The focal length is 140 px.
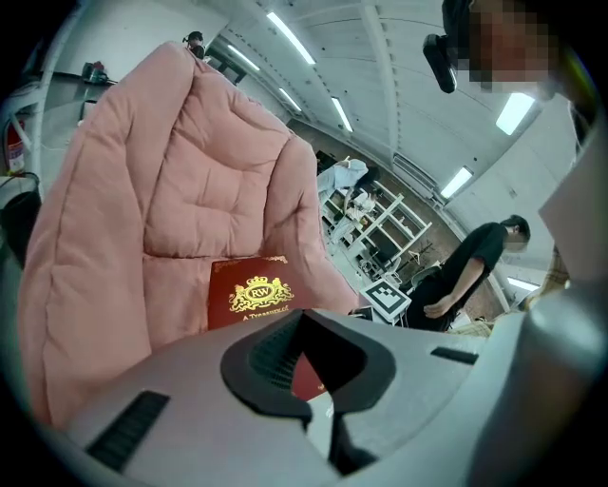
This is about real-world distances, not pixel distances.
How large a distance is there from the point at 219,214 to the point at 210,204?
0.04m

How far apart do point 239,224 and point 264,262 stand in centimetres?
21.1

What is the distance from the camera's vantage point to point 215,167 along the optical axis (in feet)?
1.13

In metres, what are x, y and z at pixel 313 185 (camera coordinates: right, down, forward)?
(0.040, -0.218, 0.525)

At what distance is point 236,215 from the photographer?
0.43 metres

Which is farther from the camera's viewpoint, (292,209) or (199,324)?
(292,209)

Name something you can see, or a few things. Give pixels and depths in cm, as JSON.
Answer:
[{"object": "book", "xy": [249, 289], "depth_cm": 23.0}]

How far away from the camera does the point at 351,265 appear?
3235 mm

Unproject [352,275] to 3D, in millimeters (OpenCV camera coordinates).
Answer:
(1046, 687, 2848)

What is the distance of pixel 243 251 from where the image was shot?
1.471 feet

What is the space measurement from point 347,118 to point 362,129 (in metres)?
0.55

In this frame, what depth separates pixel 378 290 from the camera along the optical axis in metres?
0.21

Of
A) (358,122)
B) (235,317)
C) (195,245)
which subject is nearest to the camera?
(235,317)

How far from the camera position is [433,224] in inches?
124.46

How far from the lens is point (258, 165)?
0.44 metres

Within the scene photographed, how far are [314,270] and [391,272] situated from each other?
3467mm

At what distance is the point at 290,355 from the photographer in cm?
8.6

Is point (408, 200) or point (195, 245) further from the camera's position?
point (408, 200)
